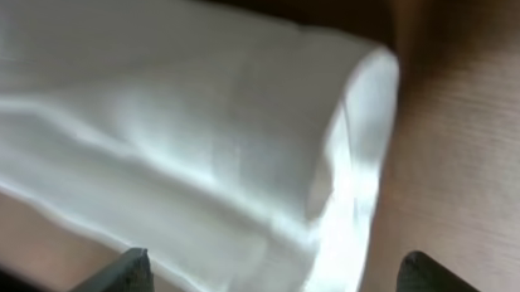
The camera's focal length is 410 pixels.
left or right from the gripper to the cloth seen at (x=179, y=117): left
viewer distance to the cloth: 3.9 in
Hand cam up/down from the tool axis for the cloth: up
